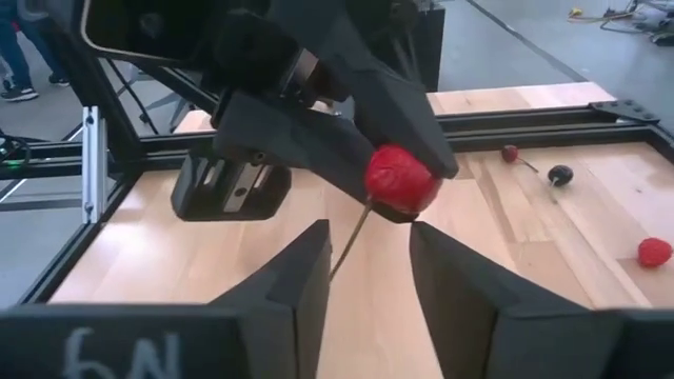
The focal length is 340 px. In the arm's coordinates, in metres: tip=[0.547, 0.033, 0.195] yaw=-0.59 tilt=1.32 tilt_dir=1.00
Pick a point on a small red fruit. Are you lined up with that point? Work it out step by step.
Small red fruit: pixel (654, 247)
Going straight down, the gripper lands at: (370, 245)
Gap right in the picture ≈ 0.268 m
Gap up in the picture ≈ 0.144 m
Picture right, in the arm's axes = (cos(yaw), sin(yaw)) = (cos(-0.59), sin(-0.59)) = (0.831, -0.556)
Picture up, in the arm's axes = (-sin(yaw), cos(yaw)) = (0.556, 0.831)
Move = gap right · picture right + gap up · picture up = 0.268 · (0.831, -0.556) + 0.144 · (0.556, 0.831) = (0.303, -0.029) m
Target = tip + move = (0.547, 0.033) + (0.303, -0.029) = (0.850, 0.004) m
Length of the move = √(0.303² + (-0.029)²) = 0.304 m
Lined up (within 0.02 m)? 0.304 ≥ 0.02, so no
